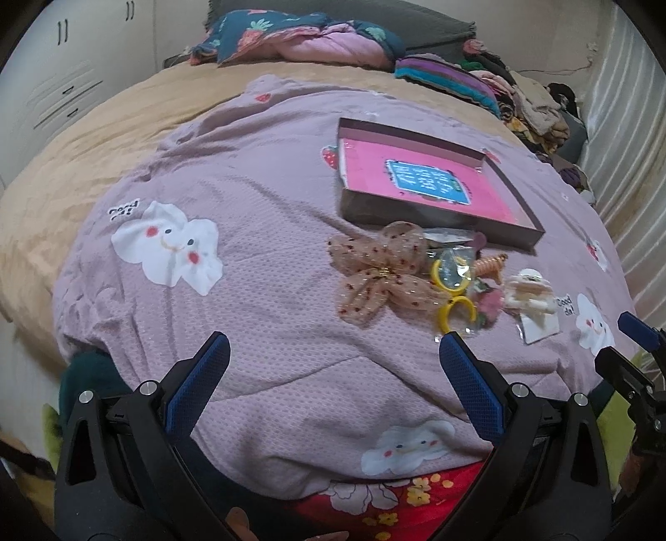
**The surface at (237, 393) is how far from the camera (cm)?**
Roughly 16.1 centimeters.

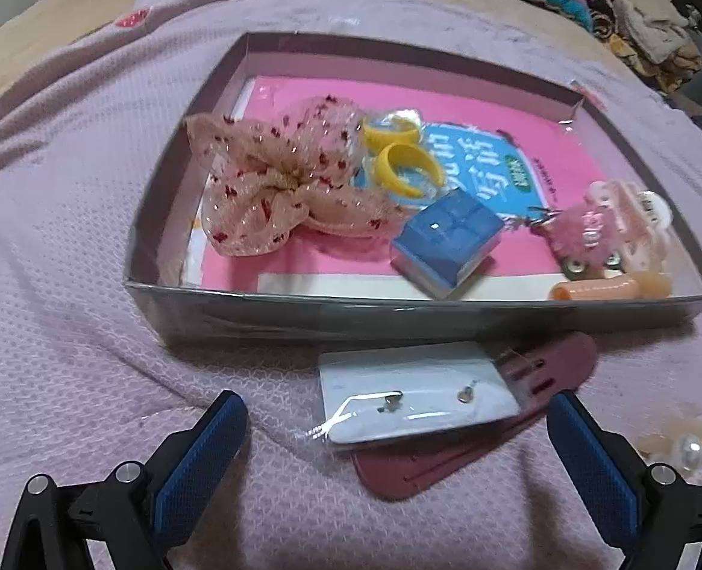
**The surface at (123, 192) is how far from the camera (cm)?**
Roughly 16.7 centimeters.

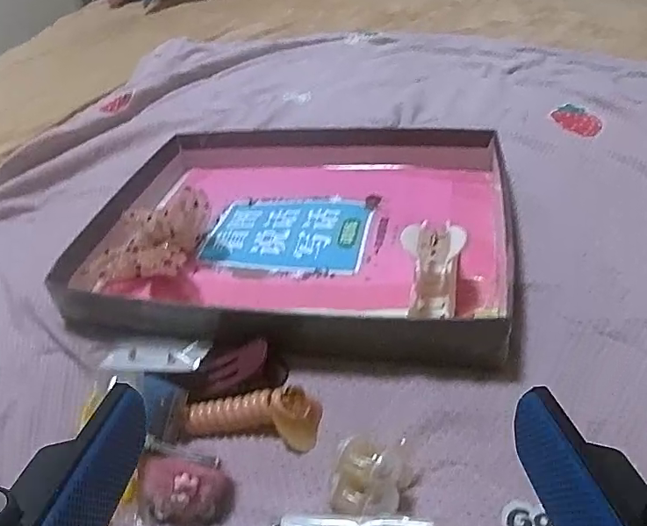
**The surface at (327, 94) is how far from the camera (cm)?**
Roughly 59.9 centimeters.

